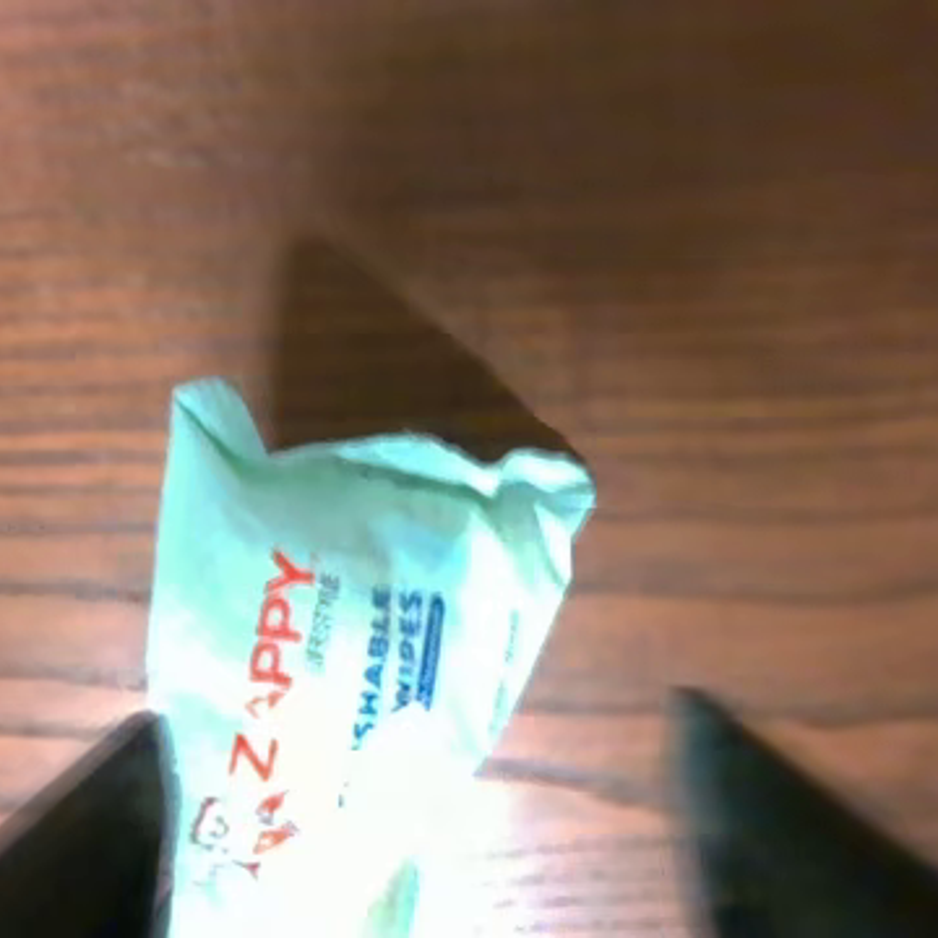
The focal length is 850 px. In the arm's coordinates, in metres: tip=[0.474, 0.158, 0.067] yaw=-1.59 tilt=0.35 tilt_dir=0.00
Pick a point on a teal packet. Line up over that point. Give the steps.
Teal packet: pixel (347, 678)
Spot straight below the gripper: (403, 656)
Gap right in the picture: about -0.009 m
Gap up in the picture: about -0.003 m
Picture right, in the arm's axes = (cos(yaw), sin(yaw)) = (cos(-1.59), sin(-1.59)) = (-0.019, -1.000)
Picture up, in the arm's axes = (-sin(yaw), cos(yaw)) = (1.000, -0.019)
Move = gap right * picture right + gap up * picture up = -0.009 * (-0.019, -1.000) + (-0.003) * (1.000, -0.019) = (-0.003, 0.009) m
Goal = tip + move = (0.474, 0.158) + (-0.003, 0.009) = (0.471, 0.167) m
Distance to move = sqrt((-0.003)^2 + 0.009^2) = 0.009 m
Lined up before moving (within 0.02 m)? 0.009 < 0.02, so yes
